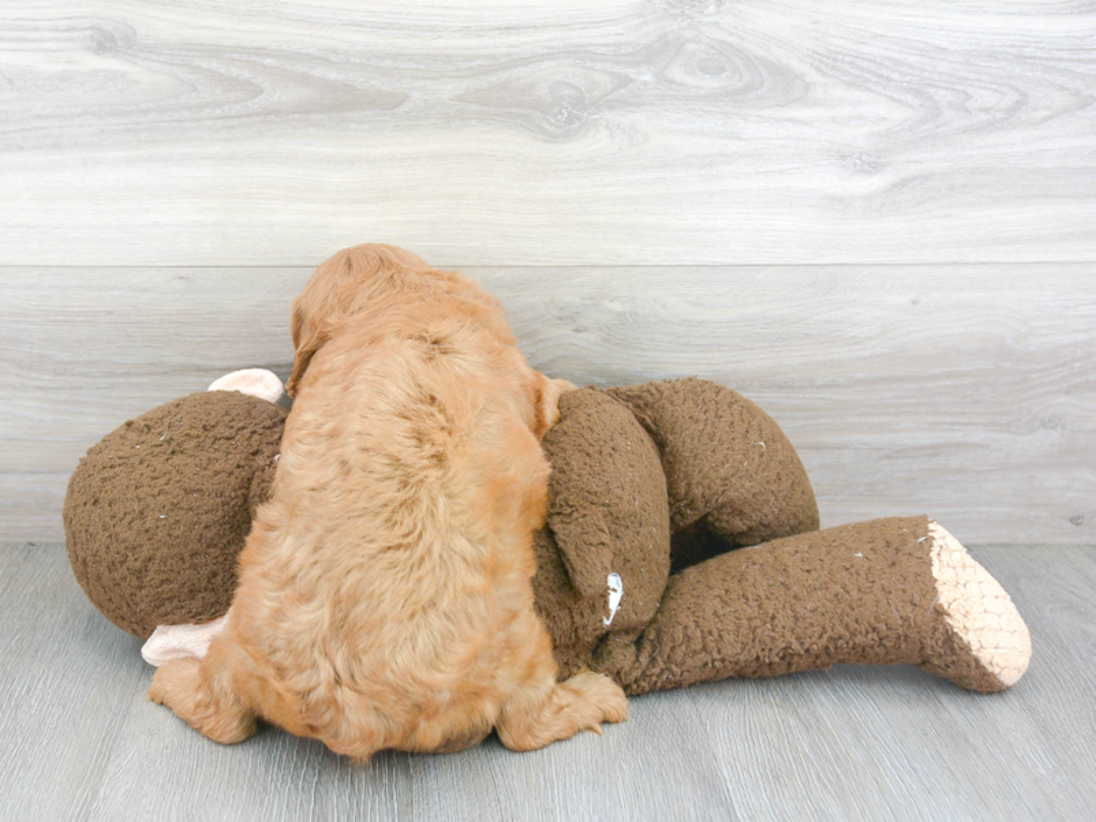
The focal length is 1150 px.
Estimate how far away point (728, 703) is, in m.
0.71
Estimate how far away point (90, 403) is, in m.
0.85
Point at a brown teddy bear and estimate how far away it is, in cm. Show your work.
Pixel: (610, 541)
Edge pixels: (71, 493), (1006, 596)
Size in the image = √((1006 − 71)² + (596 − 493)²) = 941 px
Actual size ≈ 57.8 cm
Depth = focal length × actual size ÷ size in the image = 1150 × 57.8 ÷ 941 = 70.6 cm
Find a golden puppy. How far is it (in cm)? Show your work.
Pixel: (395, 533)
Edge pixels: (366, 758), (419, 258)
Size in the image = √((419 − 366)² + (758 − 258)²) = 503 px
Actual size ≈ 27.1 cm
Depth = focal length × actual size ÷ size in the image = 1150 × 27.1 ÷ 503 = 62.0 cm
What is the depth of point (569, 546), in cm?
67.5
